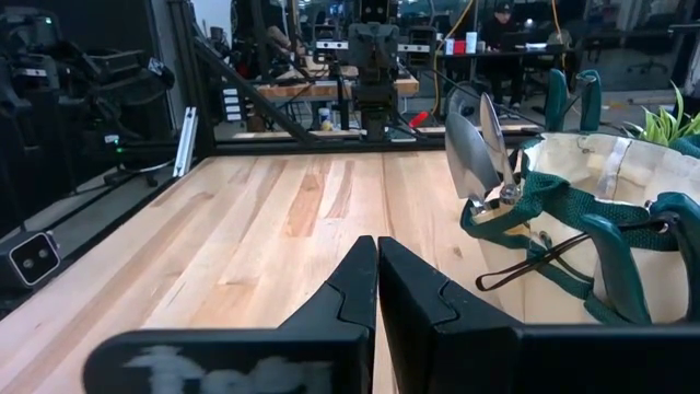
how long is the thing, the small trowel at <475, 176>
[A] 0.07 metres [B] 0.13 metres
[A]
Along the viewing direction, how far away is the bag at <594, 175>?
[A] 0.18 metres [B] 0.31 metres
[B]
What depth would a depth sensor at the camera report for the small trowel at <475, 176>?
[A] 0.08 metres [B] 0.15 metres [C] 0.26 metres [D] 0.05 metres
[C]
